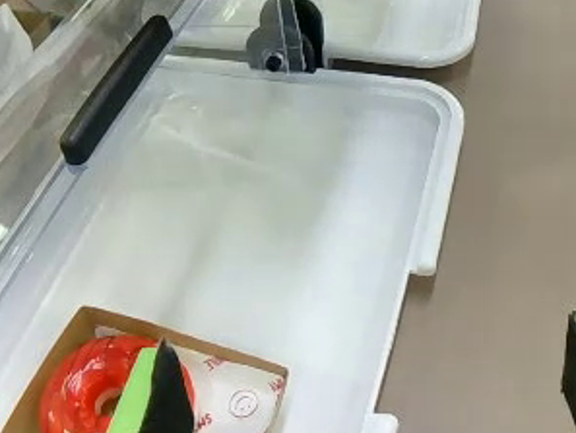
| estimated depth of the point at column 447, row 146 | 49.9 cm. |
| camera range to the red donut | 38.8 cm. |
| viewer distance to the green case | Green case not visible. |
